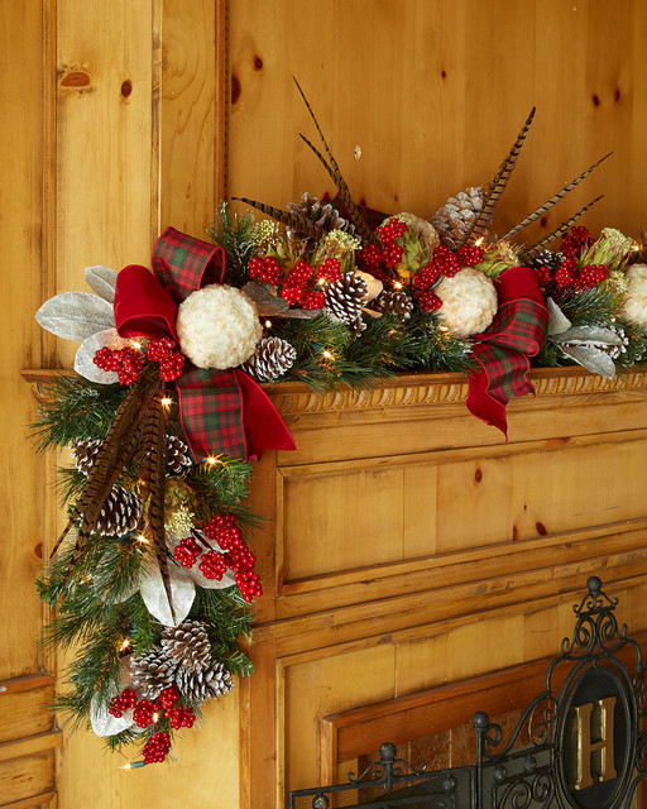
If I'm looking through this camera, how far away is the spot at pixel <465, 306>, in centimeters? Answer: Maybe 175.2 centimeters.
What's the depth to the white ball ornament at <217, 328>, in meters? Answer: 1.542 meters.
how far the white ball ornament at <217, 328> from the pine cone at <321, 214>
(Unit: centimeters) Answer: 25.3 centimeters
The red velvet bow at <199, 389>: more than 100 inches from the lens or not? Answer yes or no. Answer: No
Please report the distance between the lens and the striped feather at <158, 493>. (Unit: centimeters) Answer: Approximately 150.0 centimeters.
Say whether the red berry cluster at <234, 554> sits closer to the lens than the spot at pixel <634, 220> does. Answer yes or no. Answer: Yes
